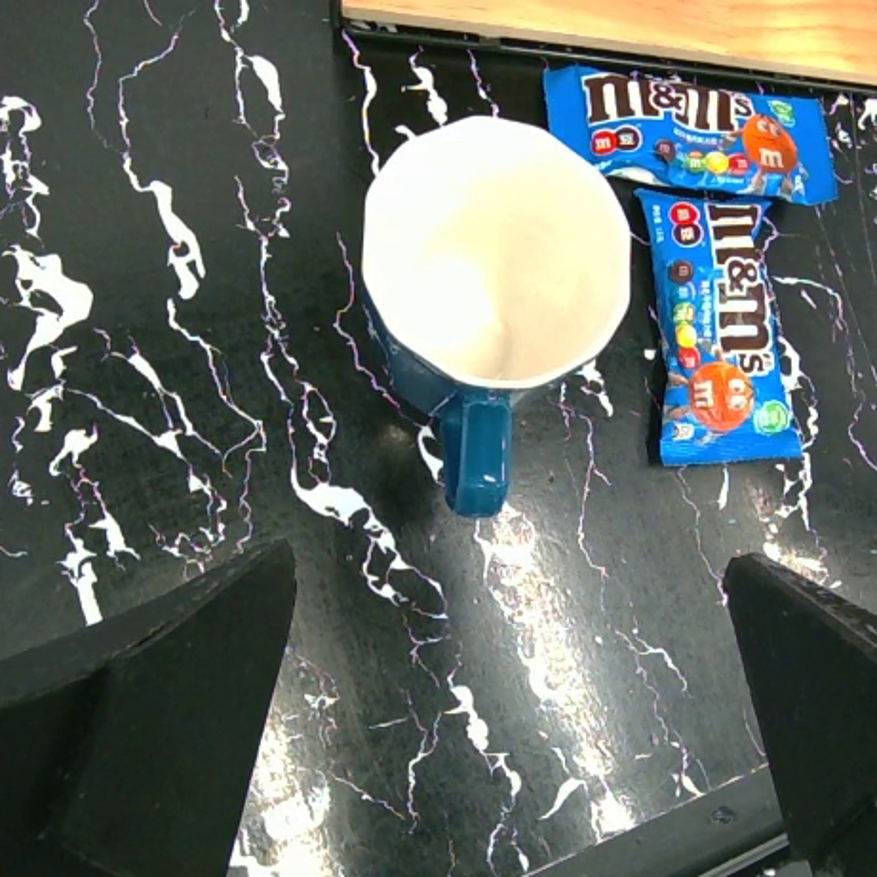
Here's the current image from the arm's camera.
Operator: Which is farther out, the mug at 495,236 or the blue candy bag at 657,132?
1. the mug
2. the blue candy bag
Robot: 2.
